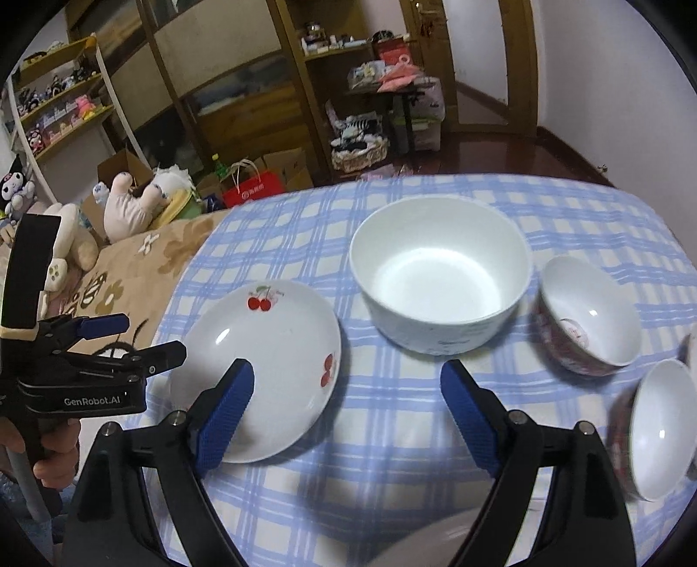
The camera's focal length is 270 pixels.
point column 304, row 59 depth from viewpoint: 85.7 cm.
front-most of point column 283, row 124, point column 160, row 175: Point column 160, row 175.
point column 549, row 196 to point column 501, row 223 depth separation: 8.4 cm.
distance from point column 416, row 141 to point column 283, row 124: 73.9 cm.
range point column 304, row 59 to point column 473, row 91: 135.2 cm.
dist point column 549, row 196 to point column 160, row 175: 122.4 cm.
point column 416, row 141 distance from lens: 132.5 cm.
